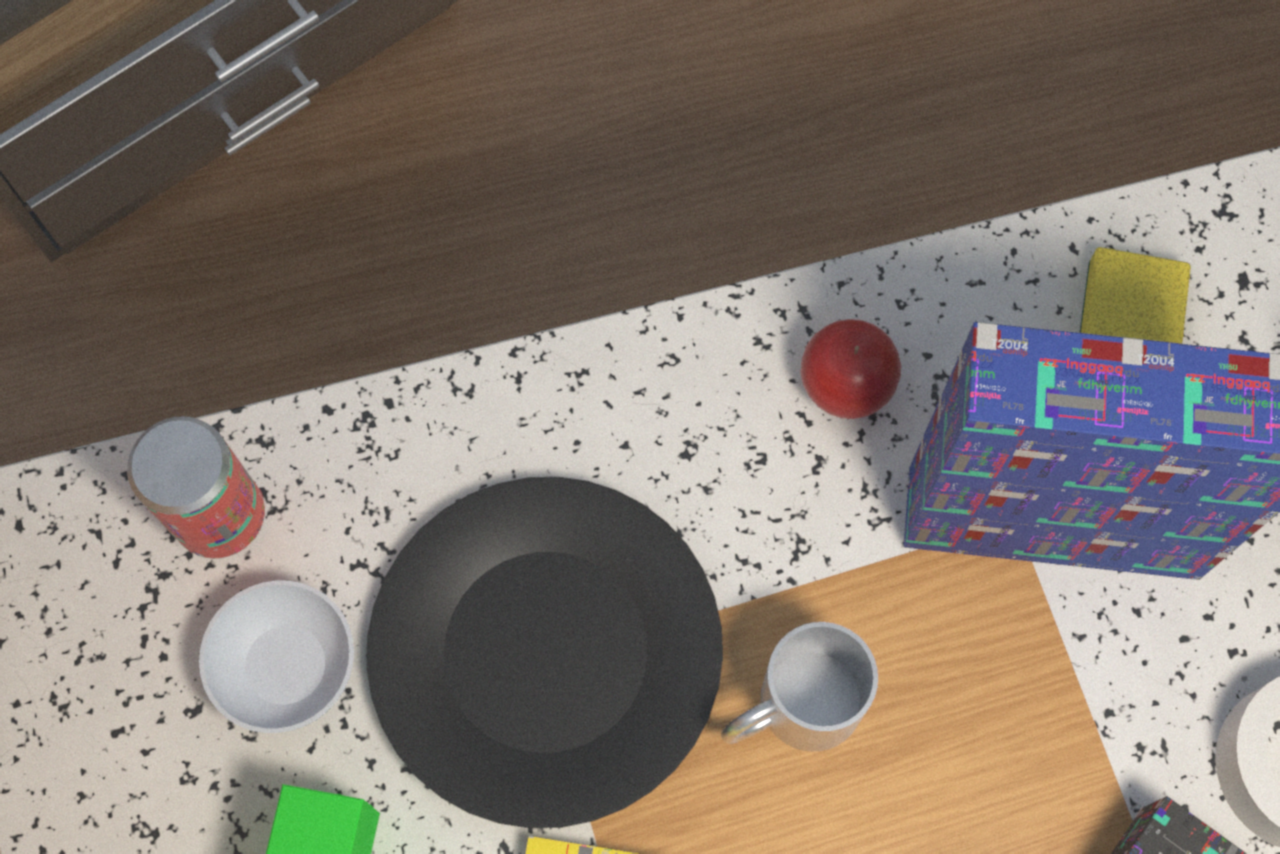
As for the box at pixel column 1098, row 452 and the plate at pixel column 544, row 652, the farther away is the plate.
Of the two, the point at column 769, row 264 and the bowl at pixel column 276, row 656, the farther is the point at column 769, row 264.
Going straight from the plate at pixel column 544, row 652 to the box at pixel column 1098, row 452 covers 41 cm.
